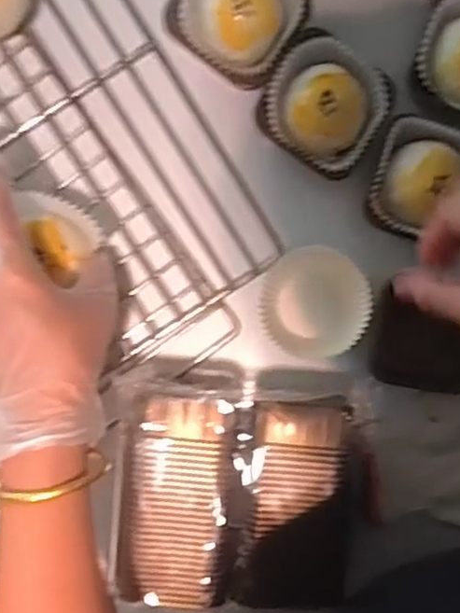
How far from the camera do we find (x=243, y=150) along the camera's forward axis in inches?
19.44

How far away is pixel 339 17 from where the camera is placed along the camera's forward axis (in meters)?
0.520

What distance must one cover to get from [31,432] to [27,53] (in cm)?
25.8

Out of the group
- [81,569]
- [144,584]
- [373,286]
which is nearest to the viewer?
[81,569]

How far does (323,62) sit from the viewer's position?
459mm

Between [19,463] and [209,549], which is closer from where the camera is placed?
[19,463]

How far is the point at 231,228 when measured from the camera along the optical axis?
0.494 m

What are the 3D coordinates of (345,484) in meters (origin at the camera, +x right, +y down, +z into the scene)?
(0.075, 0.116, 0.432)

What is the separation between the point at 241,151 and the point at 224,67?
5.4cm

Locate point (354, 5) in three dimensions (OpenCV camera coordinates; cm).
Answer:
(8.8, -20.4, 51.1)

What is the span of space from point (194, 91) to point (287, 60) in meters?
0.069

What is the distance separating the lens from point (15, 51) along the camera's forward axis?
1.615ft

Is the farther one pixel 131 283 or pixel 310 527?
pixel 131 283

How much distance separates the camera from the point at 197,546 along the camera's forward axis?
418mm

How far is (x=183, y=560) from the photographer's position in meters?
0.416

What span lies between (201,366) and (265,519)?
123 millimetres

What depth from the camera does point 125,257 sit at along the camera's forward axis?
1.610ft

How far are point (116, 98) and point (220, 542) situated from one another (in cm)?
29.5

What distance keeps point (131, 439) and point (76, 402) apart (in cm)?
5.5

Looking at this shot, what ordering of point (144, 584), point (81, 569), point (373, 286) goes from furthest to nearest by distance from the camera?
point (373, 286) > point (144, 584) > point (81, 569)

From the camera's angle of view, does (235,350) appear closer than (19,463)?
No

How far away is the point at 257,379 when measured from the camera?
0.494 meters

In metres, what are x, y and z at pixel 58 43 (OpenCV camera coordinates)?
(-0.108, -0.164, 0.491)
